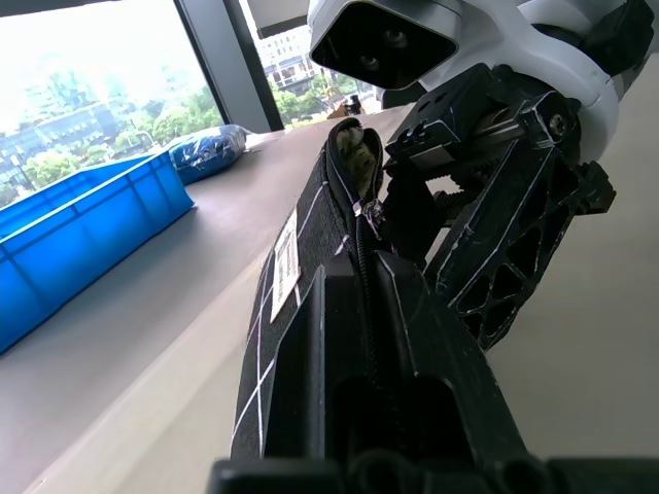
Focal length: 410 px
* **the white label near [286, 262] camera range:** 155 mm
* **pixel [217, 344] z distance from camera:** 265 mm
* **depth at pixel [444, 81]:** 156 mm
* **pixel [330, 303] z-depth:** 71 mm
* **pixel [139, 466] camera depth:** 198 mm
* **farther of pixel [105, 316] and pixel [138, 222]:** pixel [138, 222]
